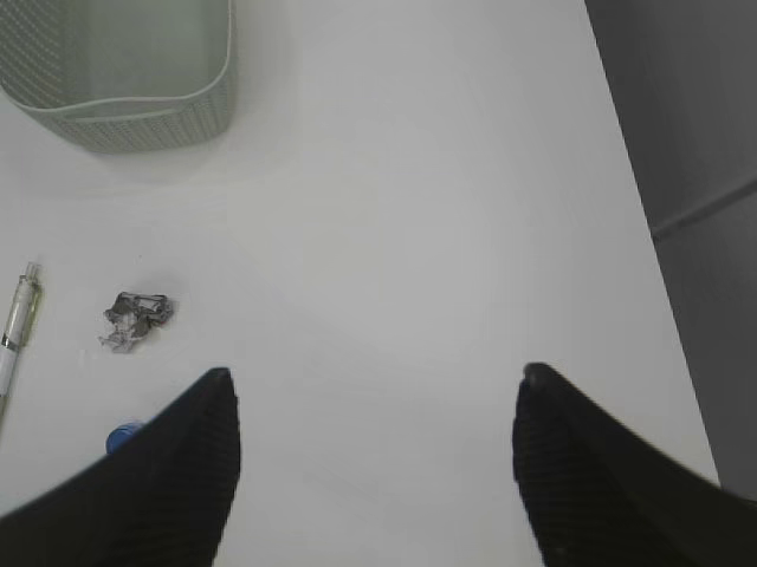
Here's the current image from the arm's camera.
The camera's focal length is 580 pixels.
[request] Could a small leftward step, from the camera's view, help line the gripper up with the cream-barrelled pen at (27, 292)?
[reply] yes
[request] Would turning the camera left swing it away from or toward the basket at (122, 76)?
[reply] toward
